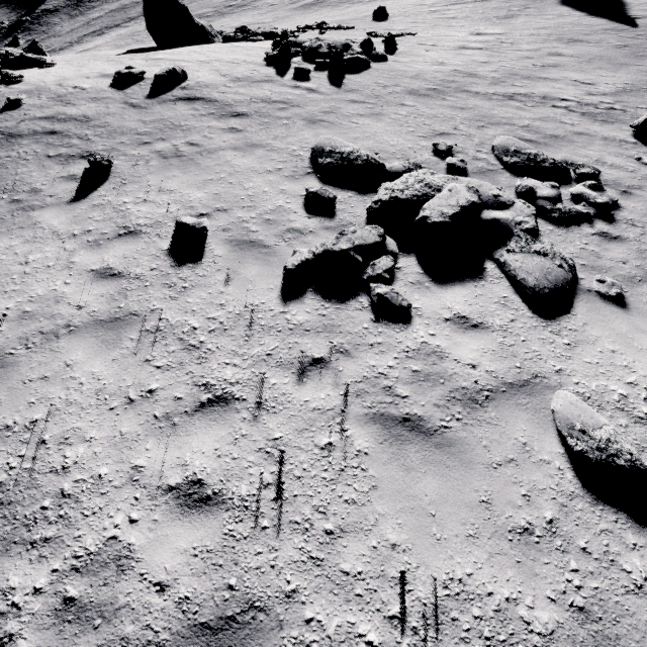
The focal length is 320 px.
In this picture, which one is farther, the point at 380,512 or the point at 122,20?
the point at 122,20

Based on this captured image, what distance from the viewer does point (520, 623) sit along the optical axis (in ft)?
9.53

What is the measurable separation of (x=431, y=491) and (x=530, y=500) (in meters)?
1.07

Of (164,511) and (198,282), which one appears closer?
(164,511)

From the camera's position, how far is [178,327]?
191 inches

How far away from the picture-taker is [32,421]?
395cm

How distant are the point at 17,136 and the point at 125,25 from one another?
2945 inches

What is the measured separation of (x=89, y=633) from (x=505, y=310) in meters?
6.17

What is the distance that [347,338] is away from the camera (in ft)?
15.5

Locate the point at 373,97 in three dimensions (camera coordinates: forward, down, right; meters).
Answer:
(10.80, -7.55, 1.67)

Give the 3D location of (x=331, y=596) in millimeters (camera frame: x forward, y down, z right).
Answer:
(2957, 2500, 69)

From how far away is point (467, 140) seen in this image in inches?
353

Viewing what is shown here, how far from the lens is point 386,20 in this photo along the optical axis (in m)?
22.6

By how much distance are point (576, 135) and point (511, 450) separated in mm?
10227

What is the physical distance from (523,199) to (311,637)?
836 centimetres

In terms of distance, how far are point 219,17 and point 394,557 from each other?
59012 millimetres

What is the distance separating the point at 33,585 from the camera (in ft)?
9.76

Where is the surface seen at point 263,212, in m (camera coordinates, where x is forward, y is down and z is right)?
(6.57, -2.25, -1.22)

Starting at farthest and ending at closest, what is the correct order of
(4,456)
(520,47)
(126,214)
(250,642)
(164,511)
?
1. (520,47)
2. (126,214)
3. (4,456)
4. (164,511)
5. (250,642)

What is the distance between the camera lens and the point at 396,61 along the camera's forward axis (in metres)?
13.8

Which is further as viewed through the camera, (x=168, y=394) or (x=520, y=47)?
(x=520, y=47)

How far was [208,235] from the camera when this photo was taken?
20.1 ft

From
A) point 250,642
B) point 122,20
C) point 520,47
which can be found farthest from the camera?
point 122,20
